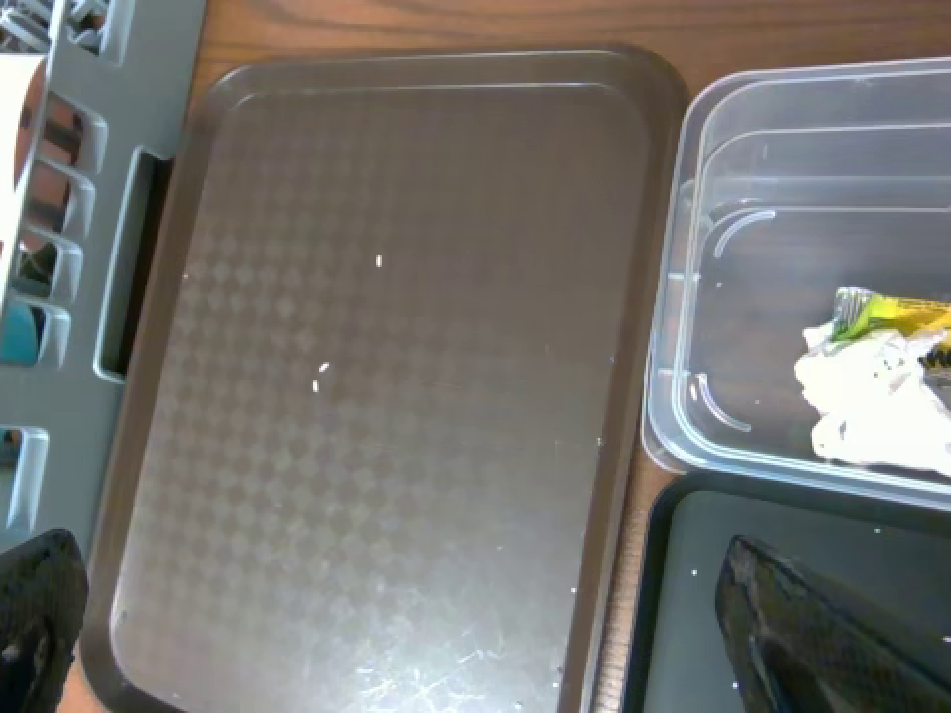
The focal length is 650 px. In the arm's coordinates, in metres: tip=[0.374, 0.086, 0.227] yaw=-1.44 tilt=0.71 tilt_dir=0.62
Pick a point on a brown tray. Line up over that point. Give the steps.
Brown tray: pixel (351, 557)
Spot straight below the gripper: (577, 509)
Error right in the image ~ -0.118 m
Error up in the image ~ -0.028 m
Image right, in the arm's axes = (cos(yaw), sin(yaw)) = (cos(-1.44), sin(-1.44)) = (0.130, -0.991)
Image up, in the arm's axes = (-sin(yaw), cos(yaw)) = (0.991, 0.130)
Move = error right * image right + error up * image up = -0.118 * (0.130, -0.991) + (-0.028) * (0.991, 0.130) = (-0.043, 0.113) m
Goal = tip + move = (0.374, 0.086) + (-0.043, 0.113) = (0.331, 0.199) m
Distance to move = sqrt((-0.043)**2 + 0.113**2) = 0.121 m
Lined up before moving (within 0.02 m)? 0.121 >= 0.02, so no
